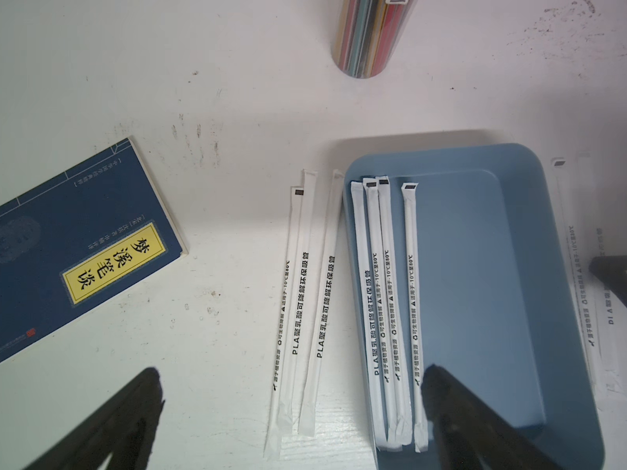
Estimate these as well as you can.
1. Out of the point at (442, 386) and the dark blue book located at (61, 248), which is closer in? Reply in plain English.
Closer: the point at (442, 386)
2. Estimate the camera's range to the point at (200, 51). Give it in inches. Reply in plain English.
I'd say 11.2 inches.
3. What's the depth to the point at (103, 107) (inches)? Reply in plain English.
The camera is 10.5 inches from the point at (103, 107).
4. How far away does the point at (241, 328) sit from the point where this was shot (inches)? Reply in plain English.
9.8 inches.
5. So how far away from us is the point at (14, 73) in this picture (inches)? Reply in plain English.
Depth: 10.3 inches.
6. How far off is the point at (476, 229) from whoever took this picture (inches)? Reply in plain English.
Maybe 11.1 inches.
